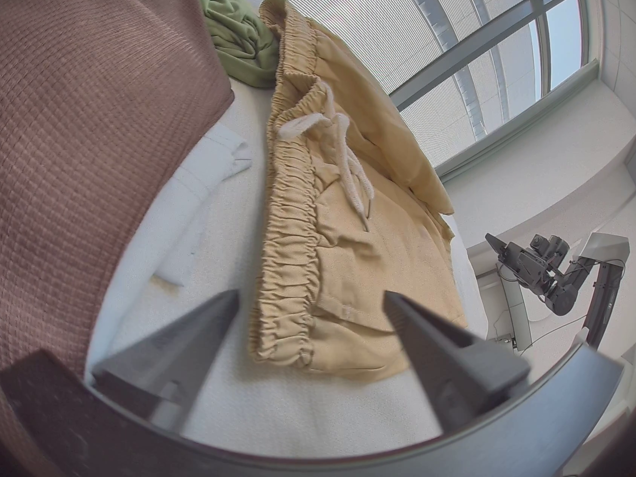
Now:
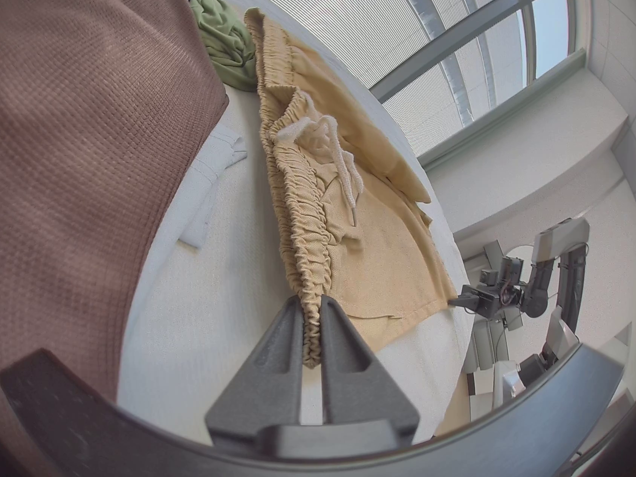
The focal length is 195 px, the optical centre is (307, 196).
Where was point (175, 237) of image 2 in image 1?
[146, 275]
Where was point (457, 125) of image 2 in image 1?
[470, 138]
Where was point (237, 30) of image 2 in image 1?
[250, 19]
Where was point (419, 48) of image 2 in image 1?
[432, 59]
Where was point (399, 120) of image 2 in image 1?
[413, 131]
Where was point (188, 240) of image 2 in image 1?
[166, 276]
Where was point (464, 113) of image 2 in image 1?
[477, 126]
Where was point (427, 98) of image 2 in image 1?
[439, 111]
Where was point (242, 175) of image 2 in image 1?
[244, 190]
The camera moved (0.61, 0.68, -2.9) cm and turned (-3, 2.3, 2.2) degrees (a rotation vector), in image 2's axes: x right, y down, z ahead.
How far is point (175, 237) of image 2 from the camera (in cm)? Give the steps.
Match in image 1: (146, 275)
Lens distortion: too large to triangulate
Depth by eye ≈ 8.0 cm
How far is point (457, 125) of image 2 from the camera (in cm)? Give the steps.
Match in image 1: (470, 138)
Lens distortion: too large to triangulate
Depth by eye ≈ 161.0 cm
